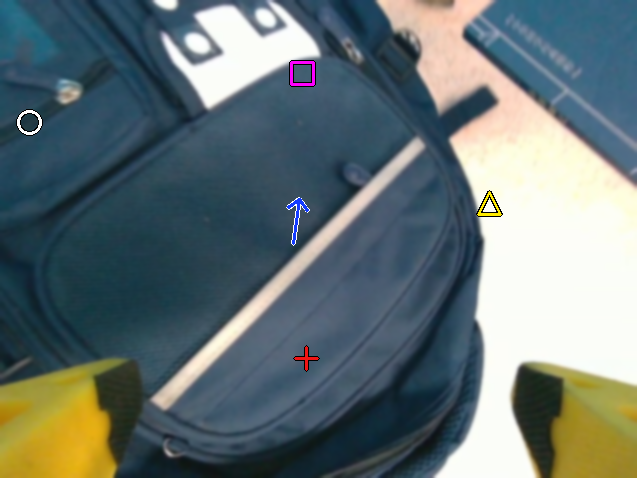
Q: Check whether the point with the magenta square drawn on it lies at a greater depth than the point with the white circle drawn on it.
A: yep
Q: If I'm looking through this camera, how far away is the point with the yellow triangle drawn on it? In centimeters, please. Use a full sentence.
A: The distance between the lens and the point with the yellow triangle drawn on it is 36.9 cm.
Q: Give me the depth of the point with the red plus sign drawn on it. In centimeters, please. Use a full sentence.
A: Relative to the camera, the point with the red plus sign drawn on it sits at a depth of 22.0 cm.
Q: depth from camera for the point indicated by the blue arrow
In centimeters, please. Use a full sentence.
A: The range from the camera to the point indicated by the blue arrow is 23.9 cm.
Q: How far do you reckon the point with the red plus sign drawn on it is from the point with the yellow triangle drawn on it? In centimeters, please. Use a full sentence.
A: Measured in 3D, the distance from the point with the red plus sign drawn on it to the point with the yellow triangle drawn on it is 24.8 cm.
